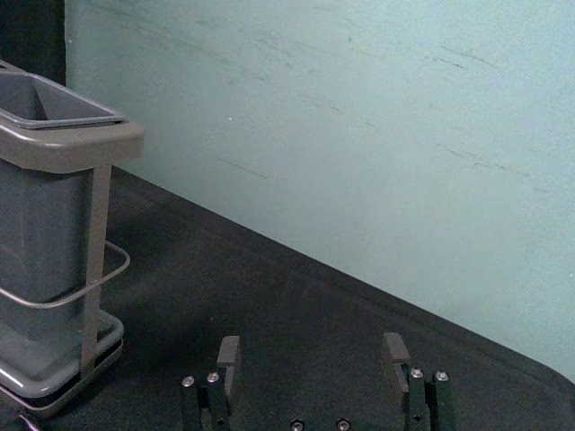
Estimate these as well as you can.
What's the depth of pixel column 84, row 55 in this frame? -> Approx. 772 mm
which is deeper pixel column 252, row 43 or pixel column 21, row 96 -> Pixel column 252, row 43
From this vantage point, how far off is pixel column 314, row 352? -> Approx. 306 mm
If I'm looking through this camera, how far away is pixel column 152, row 137? -> Approx. 793 mm
Of pixel column 367, row 213 and pixel column 456, row 120, which has the smaller depth? -> Pixel column 456, row 120
I need the actual distance from pixel column 21, row 96 to pixel column 314, row 352, not the on-screen one. -> Approx. 271 mm
